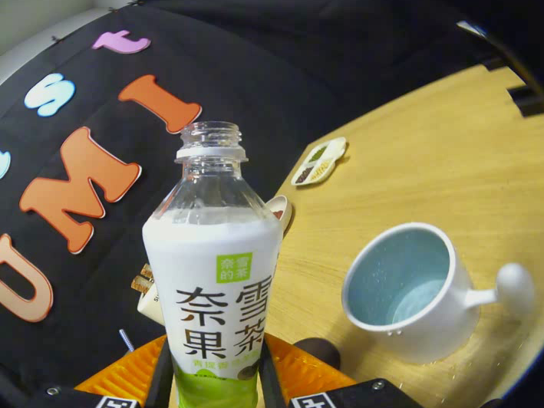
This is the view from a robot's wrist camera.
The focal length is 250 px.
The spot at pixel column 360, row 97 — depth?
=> 90.6 cm
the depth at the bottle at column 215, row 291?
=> 8.1 cm
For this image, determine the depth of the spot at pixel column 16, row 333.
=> 34.0 cm
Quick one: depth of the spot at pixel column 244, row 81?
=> 79.0 cm
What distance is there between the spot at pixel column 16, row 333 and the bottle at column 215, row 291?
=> 85.8 cm
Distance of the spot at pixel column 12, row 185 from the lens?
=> 42.7 cm
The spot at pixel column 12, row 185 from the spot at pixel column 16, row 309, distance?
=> 43.2 cm
